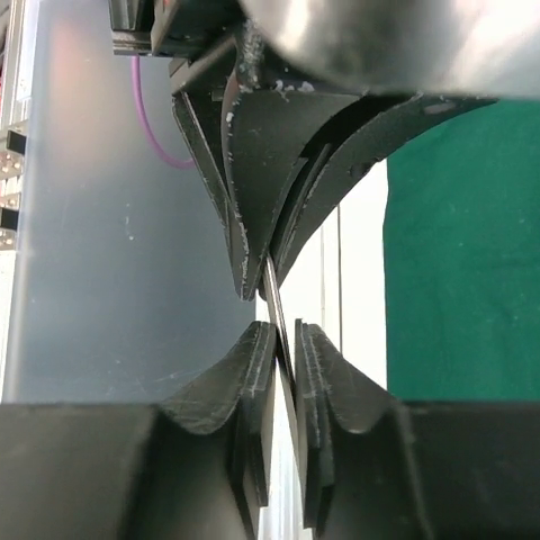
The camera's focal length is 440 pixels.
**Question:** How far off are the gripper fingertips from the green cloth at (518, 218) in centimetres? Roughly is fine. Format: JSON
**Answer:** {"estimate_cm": 28}

